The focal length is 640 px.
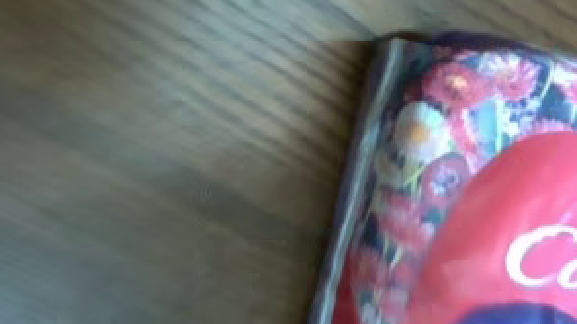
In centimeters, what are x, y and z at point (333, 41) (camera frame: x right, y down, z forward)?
(1.3, -3.5, 18.4)

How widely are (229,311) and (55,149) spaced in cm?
7.0

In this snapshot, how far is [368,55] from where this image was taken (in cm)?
18.8

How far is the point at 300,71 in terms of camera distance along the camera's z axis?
183mm

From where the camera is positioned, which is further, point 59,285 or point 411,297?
point 59,285

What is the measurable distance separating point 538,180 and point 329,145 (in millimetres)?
65

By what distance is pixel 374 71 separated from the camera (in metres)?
0.176

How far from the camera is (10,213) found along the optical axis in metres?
0.171

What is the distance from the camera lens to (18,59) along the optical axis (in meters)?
0.163

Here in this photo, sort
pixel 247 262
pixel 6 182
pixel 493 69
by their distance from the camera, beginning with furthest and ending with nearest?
pixel 247 262, pixel 6 182, pixel 493 69

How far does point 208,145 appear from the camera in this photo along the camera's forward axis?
181 millimetres

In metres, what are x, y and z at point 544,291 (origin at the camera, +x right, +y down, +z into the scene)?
(0.061, 0.031, 0.151)

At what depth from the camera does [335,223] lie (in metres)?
0.185

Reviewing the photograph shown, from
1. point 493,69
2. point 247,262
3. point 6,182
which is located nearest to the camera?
point 493,69

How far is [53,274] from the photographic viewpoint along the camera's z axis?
6.98 inches

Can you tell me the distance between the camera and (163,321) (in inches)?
7.43

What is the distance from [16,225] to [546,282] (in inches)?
5.37

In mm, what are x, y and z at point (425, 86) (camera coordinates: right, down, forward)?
(31, -17, 141)

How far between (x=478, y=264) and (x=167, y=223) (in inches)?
3.41

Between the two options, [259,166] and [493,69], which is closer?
[493,69]

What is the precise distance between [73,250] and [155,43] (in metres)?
0.062

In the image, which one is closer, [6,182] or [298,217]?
[6,182]

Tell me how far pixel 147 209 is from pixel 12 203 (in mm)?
35
